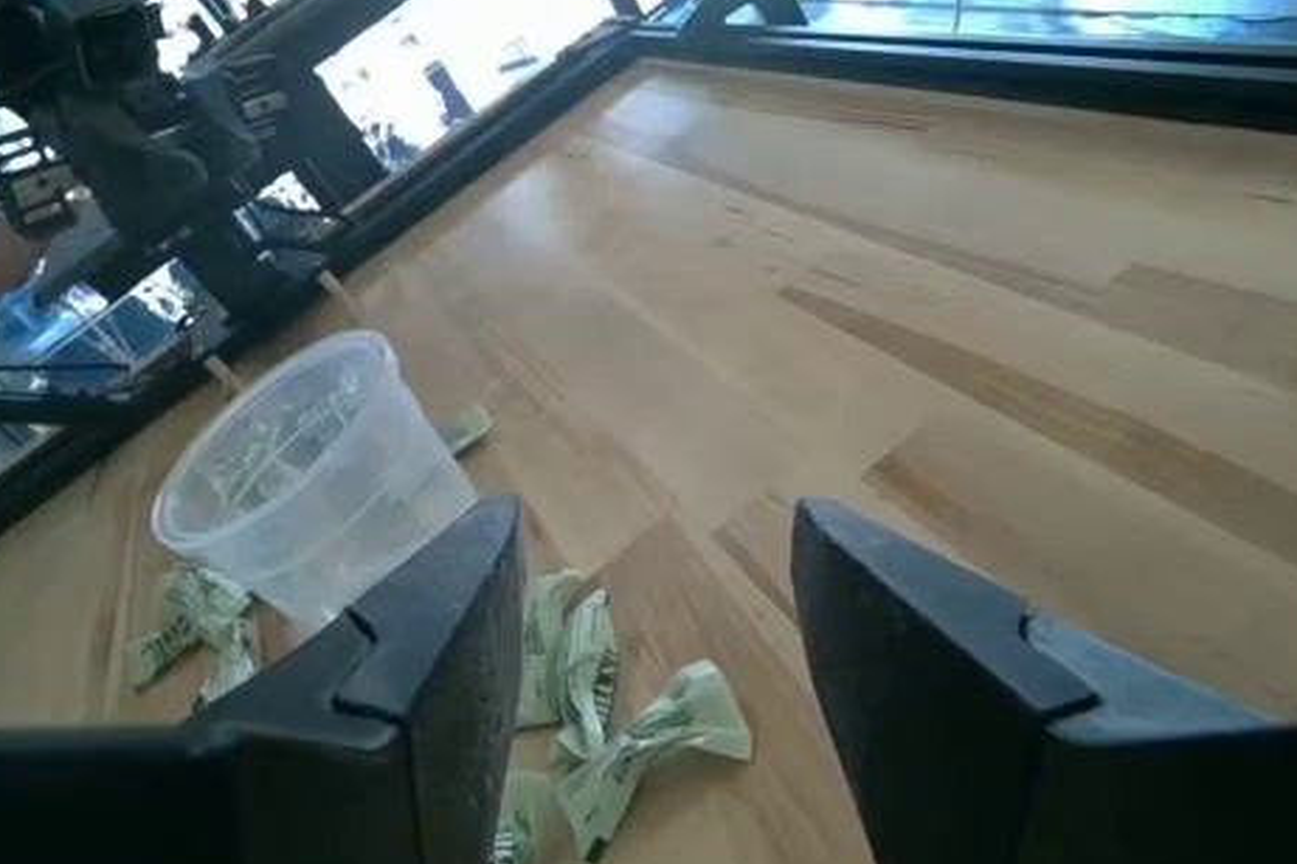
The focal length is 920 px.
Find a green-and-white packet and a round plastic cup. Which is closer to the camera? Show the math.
Green-and-white packet: pixel (690, 719), depth ≈ 24.0 cm
Round plastic cup: pixel (316, 485), depth ≈ 28.1 cm
Compare the depths: 24.0 < 28.1
Answer: green-and-white packet
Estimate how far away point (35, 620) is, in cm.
54.0
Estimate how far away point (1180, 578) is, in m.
0.212
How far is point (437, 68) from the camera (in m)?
2.438
